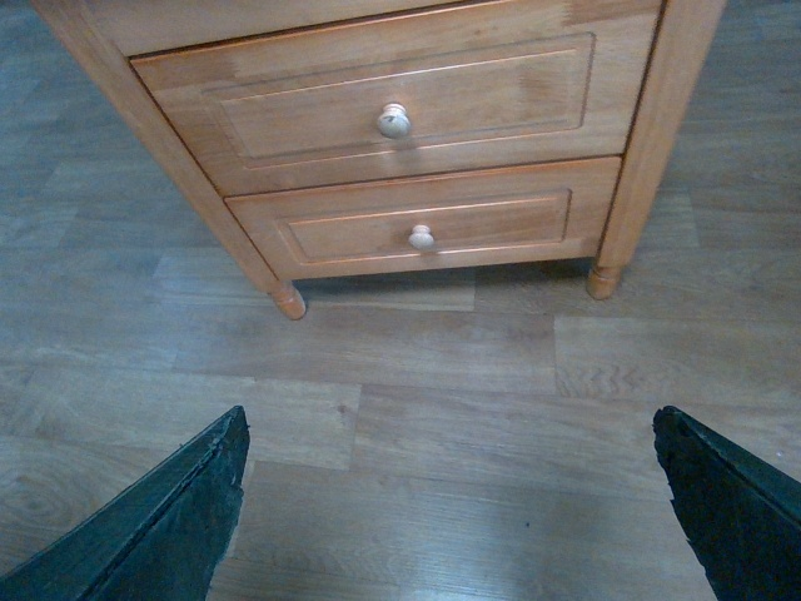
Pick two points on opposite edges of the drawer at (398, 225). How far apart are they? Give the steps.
Actual size ≈ 36.1 cm
Endpoints: (254, 240), (608, 205)
Size in the image = √((608 - 254)² + (240 - 205)²) = 356 px
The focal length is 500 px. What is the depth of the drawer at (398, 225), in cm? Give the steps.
Depth = focal length · actual size / size in the image = 500 · 36.1 / 356 = 50.7 cm
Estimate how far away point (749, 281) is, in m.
0.621
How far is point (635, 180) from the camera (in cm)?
43.5
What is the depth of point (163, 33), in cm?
33.3
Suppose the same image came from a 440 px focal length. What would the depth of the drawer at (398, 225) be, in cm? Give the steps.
Depth = focal length · actual size / size in the image = 440 · 36.1 / 356 = 44.6 cm
